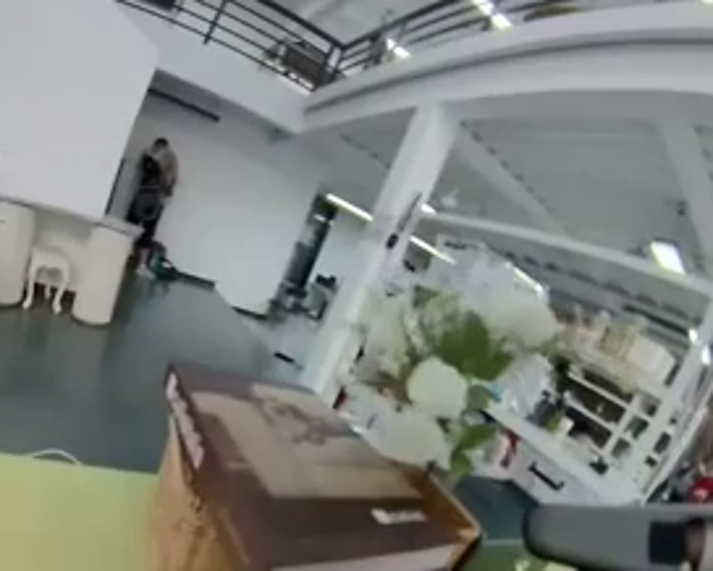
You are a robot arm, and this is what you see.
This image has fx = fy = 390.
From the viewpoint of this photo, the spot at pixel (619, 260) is 161.9 cm away.
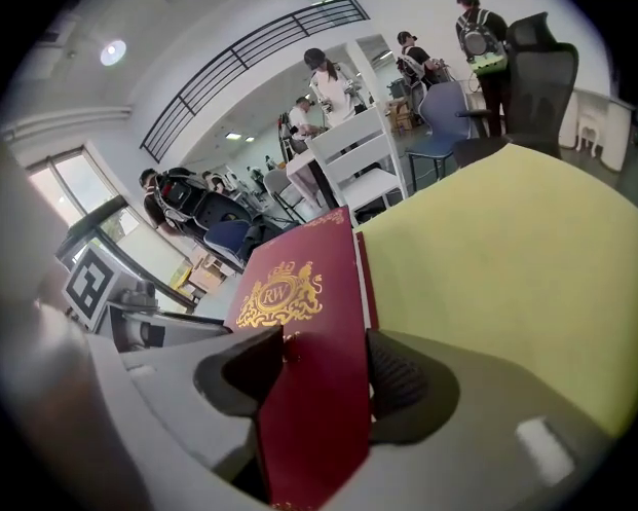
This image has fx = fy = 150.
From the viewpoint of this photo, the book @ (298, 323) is 10.6 cm away.
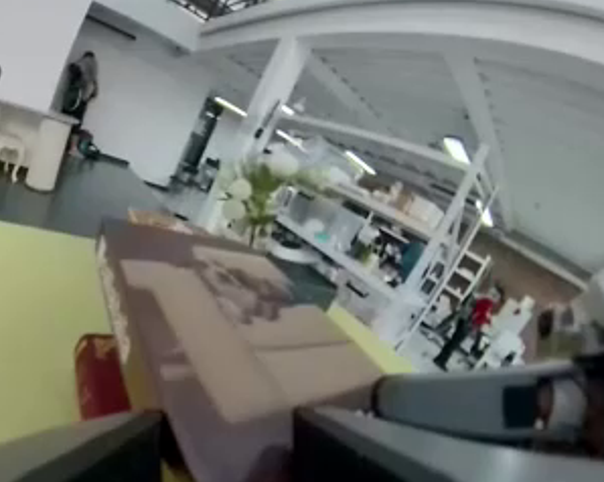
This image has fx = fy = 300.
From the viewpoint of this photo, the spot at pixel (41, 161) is 208.2 cm away.
